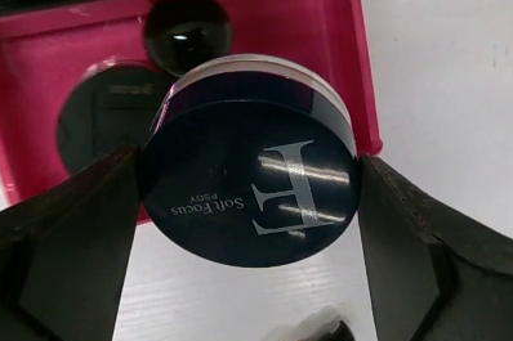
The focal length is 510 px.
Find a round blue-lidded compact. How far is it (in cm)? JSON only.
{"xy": [249, 167], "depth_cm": 13.5}
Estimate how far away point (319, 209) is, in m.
0.140
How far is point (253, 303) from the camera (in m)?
0.343
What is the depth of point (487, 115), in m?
0.374
